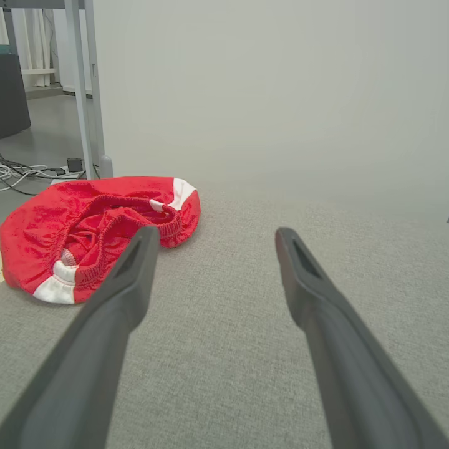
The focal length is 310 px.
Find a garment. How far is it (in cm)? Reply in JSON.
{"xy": [88, 234], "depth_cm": 32.5}
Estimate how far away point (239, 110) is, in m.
0.79
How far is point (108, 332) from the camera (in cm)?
6.8
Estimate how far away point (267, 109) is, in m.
0.76
